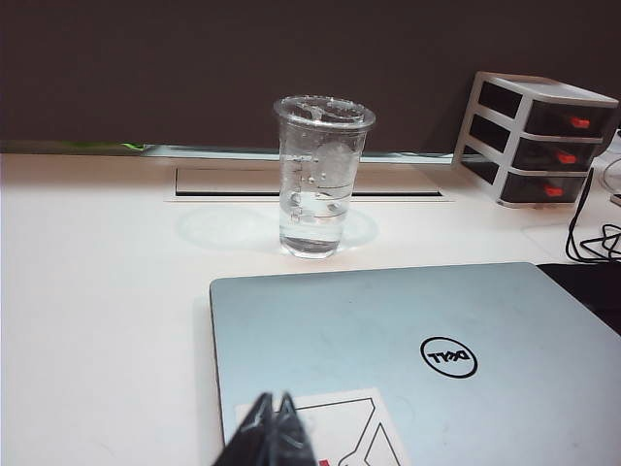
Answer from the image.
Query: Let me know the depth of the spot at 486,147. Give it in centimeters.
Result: around 67.2 cm
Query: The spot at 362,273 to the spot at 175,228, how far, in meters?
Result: around 0.212 m
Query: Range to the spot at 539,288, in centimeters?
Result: around 41.9 cm
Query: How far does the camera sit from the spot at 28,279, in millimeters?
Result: around 373 mm
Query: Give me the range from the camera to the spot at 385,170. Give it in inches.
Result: around 28.6 in
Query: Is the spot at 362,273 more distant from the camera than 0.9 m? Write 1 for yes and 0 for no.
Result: 0
